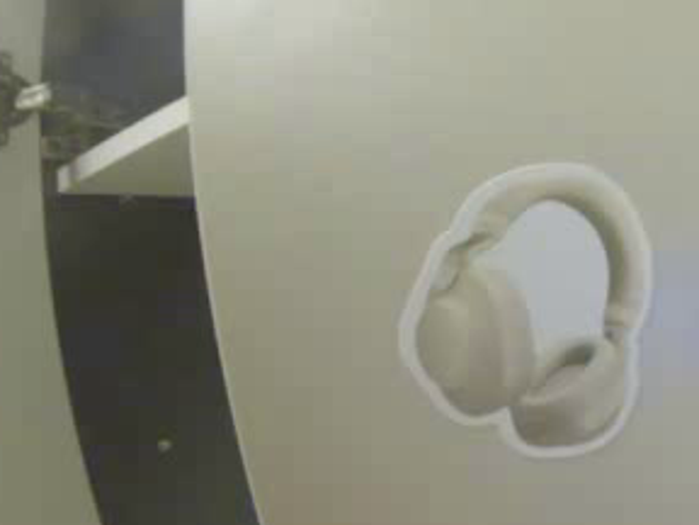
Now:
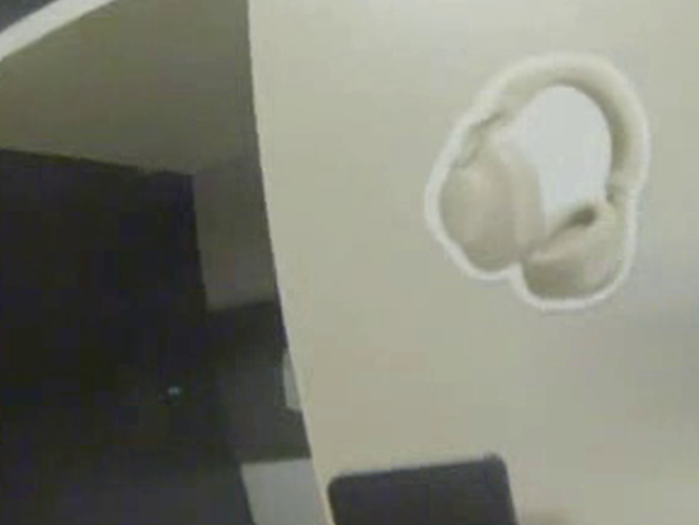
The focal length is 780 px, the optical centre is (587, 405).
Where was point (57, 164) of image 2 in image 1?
[172, 217]
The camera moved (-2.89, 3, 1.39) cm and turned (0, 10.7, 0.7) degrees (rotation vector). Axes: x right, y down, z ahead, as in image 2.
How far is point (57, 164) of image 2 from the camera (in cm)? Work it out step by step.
In image 1: (172, 217)
Lens distortion: too large to triangulate
Depth by eye ≈ 36.5 cm
